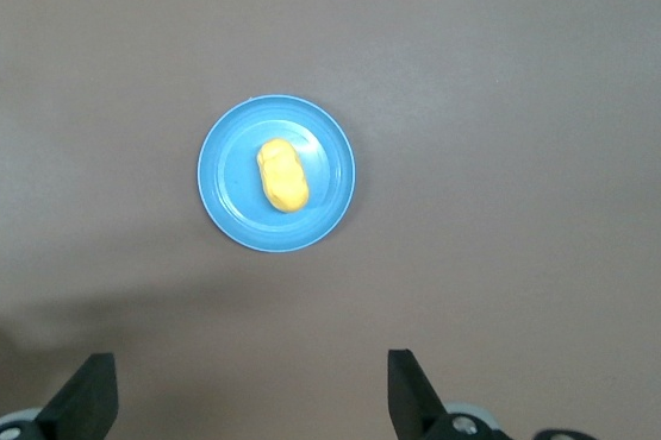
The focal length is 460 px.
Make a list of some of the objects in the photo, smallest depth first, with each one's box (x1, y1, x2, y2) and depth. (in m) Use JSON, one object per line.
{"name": "yellow toy food", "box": [257, 138, 310, 213], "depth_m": 0.542}
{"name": "blue plate", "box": [198, 95, 355, 252], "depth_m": 0.590}

